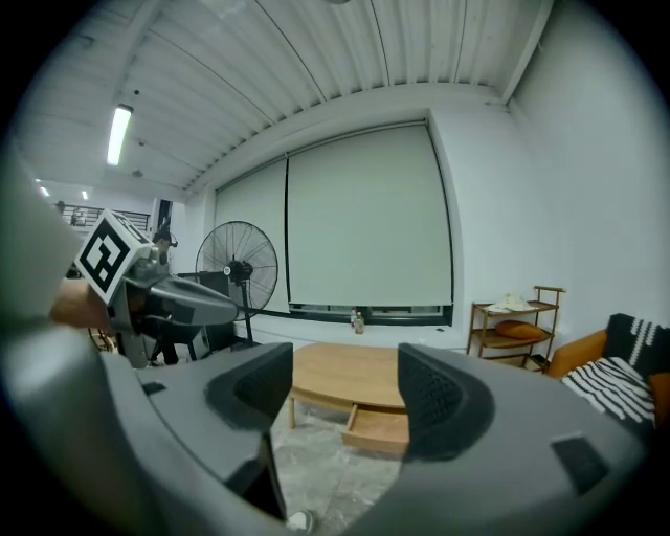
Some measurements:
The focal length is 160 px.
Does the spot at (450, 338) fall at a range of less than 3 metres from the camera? Yes.
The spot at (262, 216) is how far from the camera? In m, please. 2.02
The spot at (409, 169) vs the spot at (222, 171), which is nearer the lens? spot at (409, 169)
